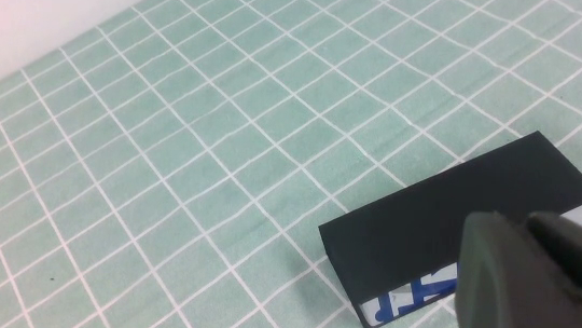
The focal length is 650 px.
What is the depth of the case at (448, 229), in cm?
41.4
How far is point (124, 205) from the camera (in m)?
0.528
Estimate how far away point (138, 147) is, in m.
0.572
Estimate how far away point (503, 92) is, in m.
0.524
